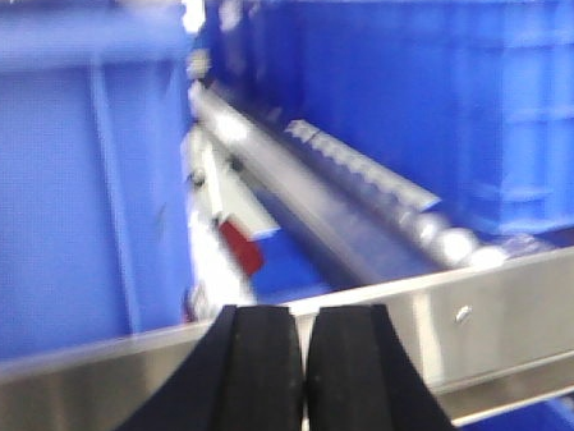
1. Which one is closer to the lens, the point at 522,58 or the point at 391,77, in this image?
The point at 522,58
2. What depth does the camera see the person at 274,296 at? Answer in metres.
I can't find the person in this picture.
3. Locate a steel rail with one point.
541,306
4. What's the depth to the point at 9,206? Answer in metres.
0.279 metres
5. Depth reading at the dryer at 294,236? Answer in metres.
I can't find the dryer in this picture.
